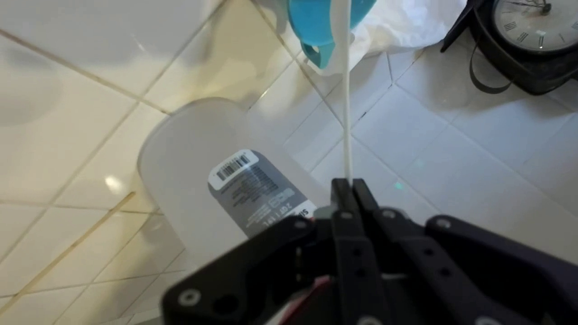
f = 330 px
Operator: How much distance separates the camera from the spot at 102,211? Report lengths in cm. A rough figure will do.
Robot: 31 cm
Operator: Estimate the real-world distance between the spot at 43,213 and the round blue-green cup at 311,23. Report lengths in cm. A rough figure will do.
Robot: 26 cm
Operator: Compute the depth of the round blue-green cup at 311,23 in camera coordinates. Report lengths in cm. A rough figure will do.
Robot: 22 cm
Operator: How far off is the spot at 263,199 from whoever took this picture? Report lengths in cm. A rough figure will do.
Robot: 23 cm
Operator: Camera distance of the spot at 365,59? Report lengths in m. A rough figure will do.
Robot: 0.44 m
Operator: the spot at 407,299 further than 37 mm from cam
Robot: Yes
